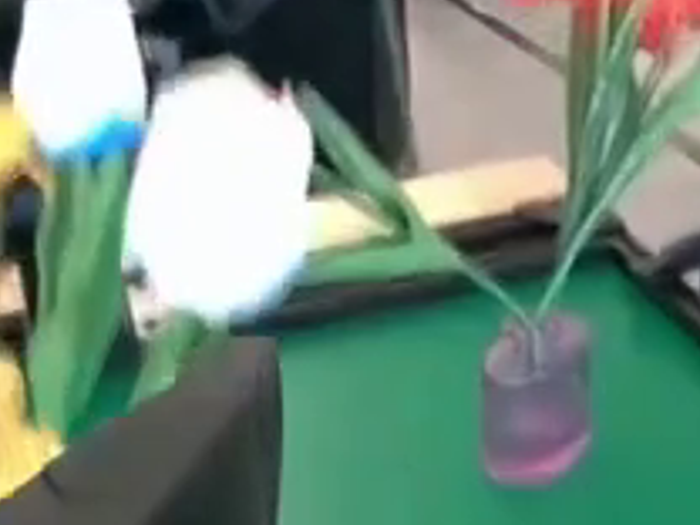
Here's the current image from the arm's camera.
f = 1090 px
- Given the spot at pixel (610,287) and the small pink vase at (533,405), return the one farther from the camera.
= spot at pixel (610,287)
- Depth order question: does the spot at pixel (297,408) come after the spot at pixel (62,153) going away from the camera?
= yes
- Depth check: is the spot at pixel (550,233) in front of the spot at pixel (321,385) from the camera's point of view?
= no
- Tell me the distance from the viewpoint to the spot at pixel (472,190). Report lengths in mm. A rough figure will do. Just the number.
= 864
